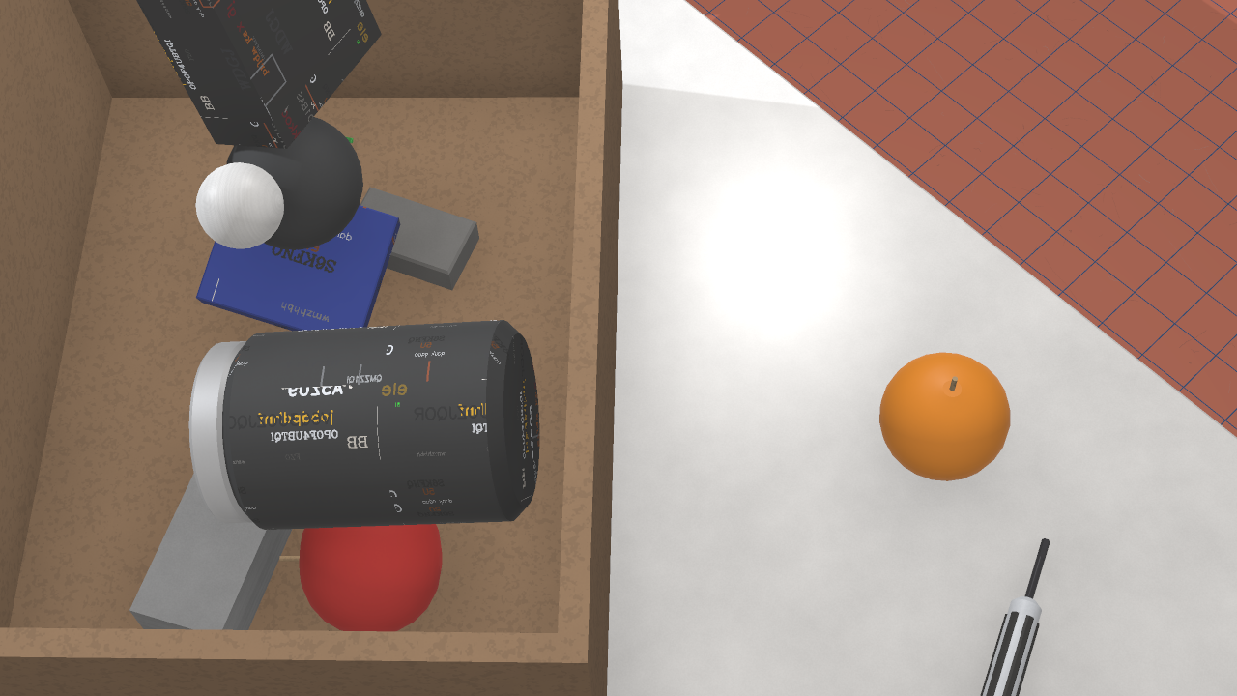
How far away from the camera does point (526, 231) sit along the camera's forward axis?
974mm

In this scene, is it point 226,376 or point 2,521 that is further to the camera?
point 2,521

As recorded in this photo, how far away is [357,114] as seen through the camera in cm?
101.5

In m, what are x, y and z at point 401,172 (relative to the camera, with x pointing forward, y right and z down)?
(0.995, -0.119, -0.096)

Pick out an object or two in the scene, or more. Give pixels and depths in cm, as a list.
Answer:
- ball (240, 205): 82.0 cm
- block (426, 239): 95.1 cm

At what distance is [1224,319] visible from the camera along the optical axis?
1672 millimetres

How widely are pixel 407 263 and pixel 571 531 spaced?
0.284 metres

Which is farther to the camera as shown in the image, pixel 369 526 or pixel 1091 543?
pixel 1091 543

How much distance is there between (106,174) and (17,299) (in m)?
0.138

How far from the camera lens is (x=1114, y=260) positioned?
1.707 m

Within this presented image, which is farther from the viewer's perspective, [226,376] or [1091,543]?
[1091,543]

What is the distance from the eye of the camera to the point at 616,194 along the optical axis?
93.4 centimetres

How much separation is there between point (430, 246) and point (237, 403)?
8.29 inches

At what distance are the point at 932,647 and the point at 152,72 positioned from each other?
523mm

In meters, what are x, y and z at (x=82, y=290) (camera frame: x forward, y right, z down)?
(0.964, -0.285, -0.031)

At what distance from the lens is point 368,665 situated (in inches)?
27.10

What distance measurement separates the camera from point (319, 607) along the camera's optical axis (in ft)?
2.707

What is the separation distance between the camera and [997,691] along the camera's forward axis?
2.721 ft
